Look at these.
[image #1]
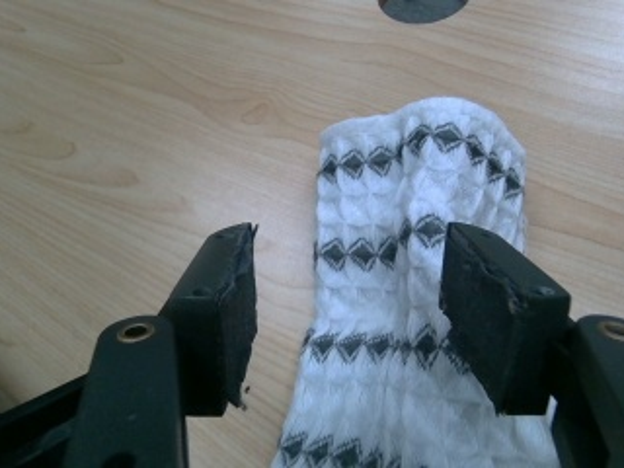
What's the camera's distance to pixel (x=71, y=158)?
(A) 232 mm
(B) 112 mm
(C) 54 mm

A

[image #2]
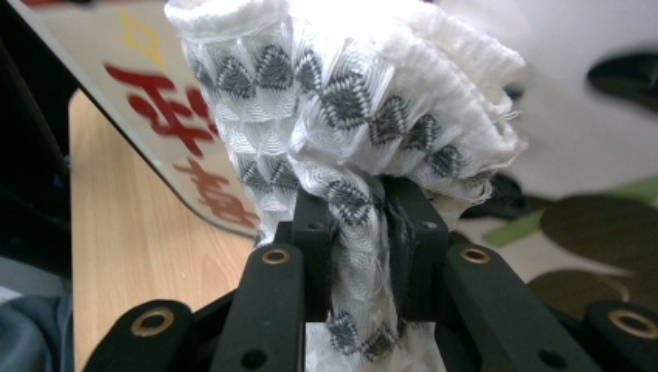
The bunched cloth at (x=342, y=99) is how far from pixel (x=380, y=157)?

18 mm.

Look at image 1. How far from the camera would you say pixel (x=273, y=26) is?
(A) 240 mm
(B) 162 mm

A

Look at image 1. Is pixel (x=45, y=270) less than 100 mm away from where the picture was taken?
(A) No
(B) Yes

A

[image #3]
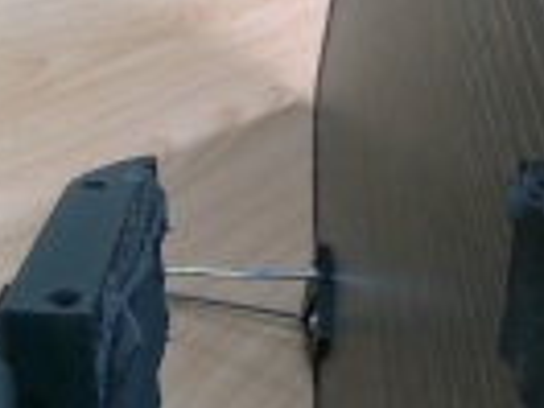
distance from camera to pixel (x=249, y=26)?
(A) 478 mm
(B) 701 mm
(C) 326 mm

A

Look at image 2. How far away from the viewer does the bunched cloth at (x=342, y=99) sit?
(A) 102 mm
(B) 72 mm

B

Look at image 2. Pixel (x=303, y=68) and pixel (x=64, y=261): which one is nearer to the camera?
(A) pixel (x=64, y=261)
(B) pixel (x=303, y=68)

B

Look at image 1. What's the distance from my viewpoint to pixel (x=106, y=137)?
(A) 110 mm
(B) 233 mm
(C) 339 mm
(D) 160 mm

B

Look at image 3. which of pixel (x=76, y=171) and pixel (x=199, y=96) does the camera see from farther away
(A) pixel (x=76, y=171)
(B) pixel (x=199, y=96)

B

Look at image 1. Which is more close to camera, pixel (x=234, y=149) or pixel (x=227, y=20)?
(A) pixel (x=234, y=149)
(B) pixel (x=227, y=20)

A

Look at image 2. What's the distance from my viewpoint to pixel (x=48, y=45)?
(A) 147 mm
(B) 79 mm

A

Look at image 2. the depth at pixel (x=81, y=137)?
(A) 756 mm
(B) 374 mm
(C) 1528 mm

B

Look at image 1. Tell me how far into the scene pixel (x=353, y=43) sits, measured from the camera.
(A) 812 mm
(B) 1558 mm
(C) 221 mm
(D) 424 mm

C

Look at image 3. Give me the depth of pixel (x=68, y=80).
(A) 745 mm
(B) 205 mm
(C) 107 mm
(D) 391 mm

D

